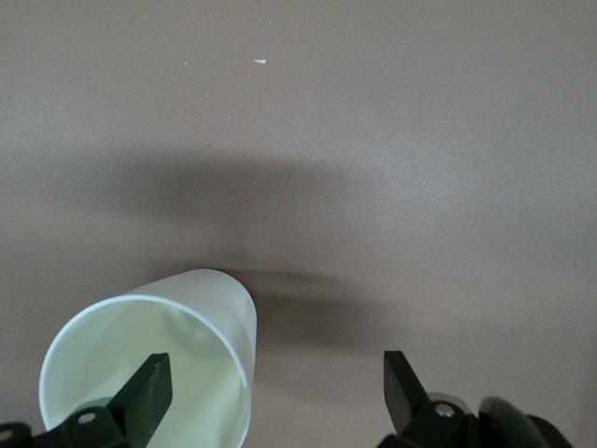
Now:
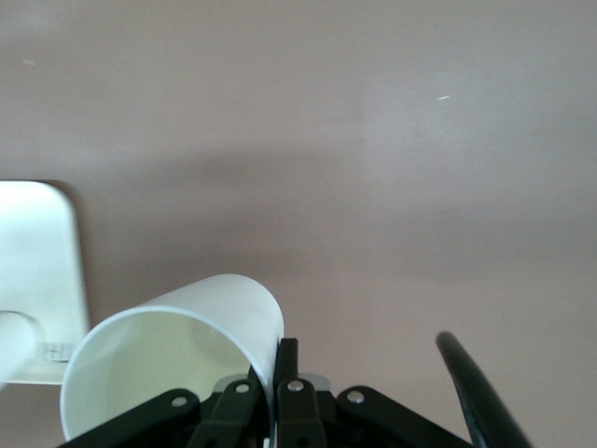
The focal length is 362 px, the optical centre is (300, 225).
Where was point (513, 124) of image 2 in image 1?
[367, 128]
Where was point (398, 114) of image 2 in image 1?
[182, 69]
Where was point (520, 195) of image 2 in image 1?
[363, 250]
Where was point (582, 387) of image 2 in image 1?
out of view
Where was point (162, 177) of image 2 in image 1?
out of view
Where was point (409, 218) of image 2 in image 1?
[176, 250]
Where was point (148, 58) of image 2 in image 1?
out of view
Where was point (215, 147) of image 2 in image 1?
out of view
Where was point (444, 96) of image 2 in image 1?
[260, 55]
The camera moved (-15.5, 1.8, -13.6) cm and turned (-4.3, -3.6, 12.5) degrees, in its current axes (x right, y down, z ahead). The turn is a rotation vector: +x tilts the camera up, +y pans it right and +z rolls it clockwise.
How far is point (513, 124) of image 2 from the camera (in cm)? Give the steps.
In image 1: (367, 128)
Lens distortion: small
With the camera's turn undone = (367, 128) rotated by (4.3, 3.6, -12.5) degrees = (366, 82)
Shift in x = 366 - 513 = -147 px
Pixels from centre = 366 - 300 = 66 px
Depth = (focal length · move right - pixels from centre · move ahead) / shift = (362 · (-15.5) - 66 · (-13.6)) / (-147) = (-5611 - (-897.6)) / (-147) = -4713.4 / (-147) = 32.1 cm
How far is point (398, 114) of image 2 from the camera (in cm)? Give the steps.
In image 1: (182, 69)
Lens distortion: small
With the camera's turn undone = (182, 69) rotated by (4.3, 3.6, -12.5) degrees = (169, 67)
Shift in x = 169 - 398 = -229 px
Pixels from centre = 169 - 300 = -131 px
Depth = (focal length · move right - pixels from centre · move ahead) / shift = (362 · (-15.5) - (-131) · (-13.6)) / (-229) = (-5611 - 1781.6) / (-229) = -7392.6 / (-229) = 32.3 cm
